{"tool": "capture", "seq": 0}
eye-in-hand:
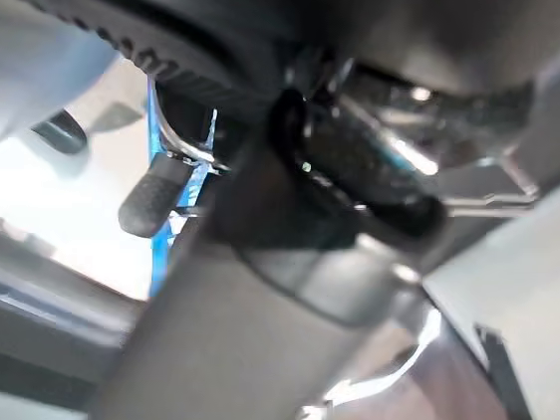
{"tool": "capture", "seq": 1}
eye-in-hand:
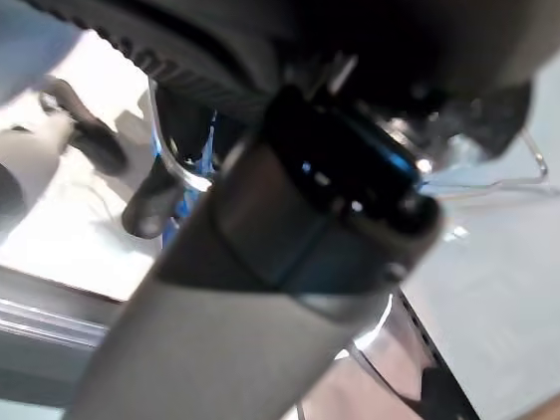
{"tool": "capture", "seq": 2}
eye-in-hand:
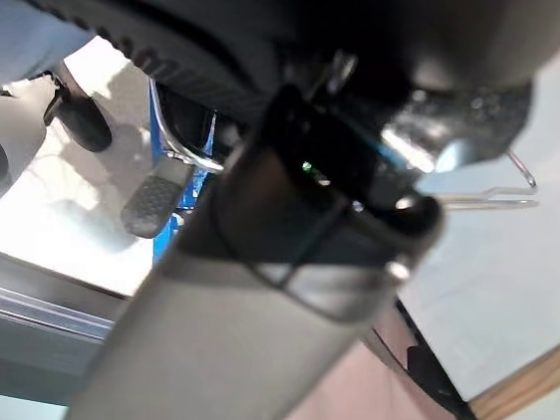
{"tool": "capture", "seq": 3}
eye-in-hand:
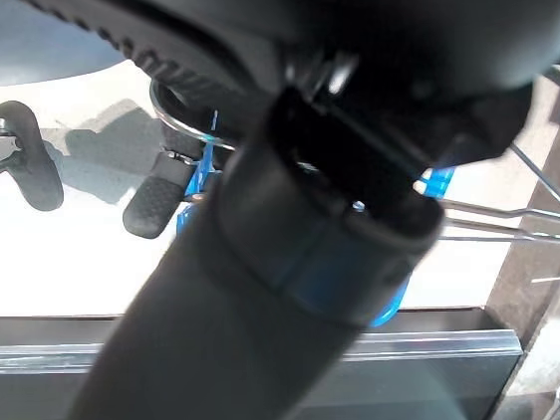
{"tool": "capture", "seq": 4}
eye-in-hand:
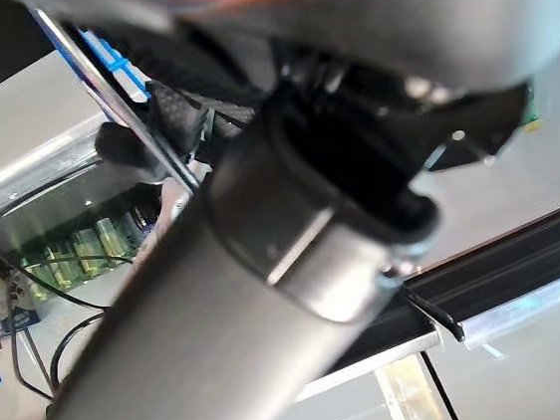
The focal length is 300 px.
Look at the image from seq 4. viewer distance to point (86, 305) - 27.8 inches
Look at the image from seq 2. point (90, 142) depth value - 21.9 inches
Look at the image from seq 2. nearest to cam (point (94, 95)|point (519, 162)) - Point (519, 162)
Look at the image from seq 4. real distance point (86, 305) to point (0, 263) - 7.0 inches
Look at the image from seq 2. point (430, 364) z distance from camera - 10.8 inches
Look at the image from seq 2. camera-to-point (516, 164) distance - 12.2 inches
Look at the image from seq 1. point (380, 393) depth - 21.8 inches
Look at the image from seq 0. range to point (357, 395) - 32.6 inches
